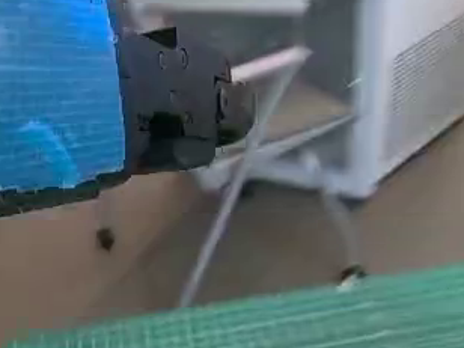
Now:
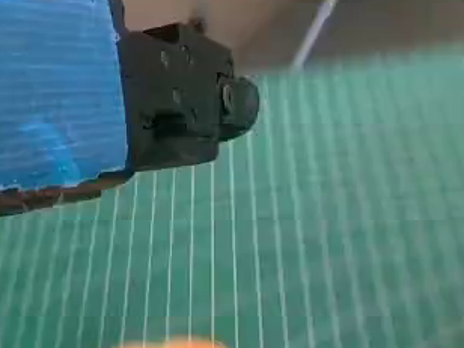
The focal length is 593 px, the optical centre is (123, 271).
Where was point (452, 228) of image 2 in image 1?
out of view
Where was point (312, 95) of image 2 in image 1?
[236, 316]
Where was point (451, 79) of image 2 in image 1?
[332, 302]
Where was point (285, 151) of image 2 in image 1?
out of view
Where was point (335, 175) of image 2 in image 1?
out of view
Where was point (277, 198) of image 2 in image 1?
out of view
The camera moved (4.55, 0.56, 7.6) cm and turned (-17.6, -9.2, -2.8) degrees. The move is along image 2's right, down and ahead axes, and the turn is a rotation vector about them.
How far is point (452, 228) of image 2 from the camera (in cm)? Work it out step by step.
Same point in image 1: out of view, so can't triangulate
Depth by eye ≈ 24.7 cm
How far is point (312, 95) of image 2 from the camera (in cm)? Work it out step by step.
Same point in image 1: (236, 316)
Lens distortion: small
With the camera's turn undone = (236, 316) rotated by (17.6, 9.2, 2.8) degrees = (345, 137)
Disparity in y = 137 - 95 = 42 px
Pixels from centre = 137 - 271 = -134 px
Depth = (focal length * move down - pixels from centre * move ahead) / disparity = (593 * 0.56 - (-134) * 7.6) / 42 = (332.08 - (-1018.4)) / 42 = 1350.48 / 42 = 32.2 cm
